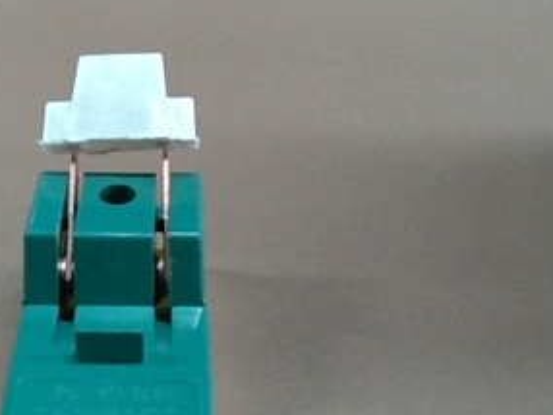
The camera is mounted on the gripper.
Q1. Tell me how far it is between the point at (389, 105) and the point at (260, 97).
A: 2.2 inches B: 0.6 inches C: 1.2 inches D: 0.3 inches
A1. A

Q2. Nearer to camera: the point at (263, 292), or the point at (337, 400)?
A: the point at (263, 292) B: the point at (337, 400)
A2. B

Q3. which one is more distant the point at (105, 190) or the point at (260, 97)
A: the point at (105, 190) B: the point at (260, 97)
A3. B

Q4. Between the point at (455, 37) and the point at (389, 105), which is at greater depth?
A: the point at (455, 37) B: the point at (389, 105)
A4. A

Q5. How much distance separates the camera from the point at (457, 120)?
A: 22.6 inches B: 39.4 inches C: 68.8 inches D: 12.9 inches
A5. D

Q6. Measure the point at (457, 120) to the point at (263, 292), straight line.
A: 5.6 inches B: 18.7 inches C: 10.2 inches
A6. A

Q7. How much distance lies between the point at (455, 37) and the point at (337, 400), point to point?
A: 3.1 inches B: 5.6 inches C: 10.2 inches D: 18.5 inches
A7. C

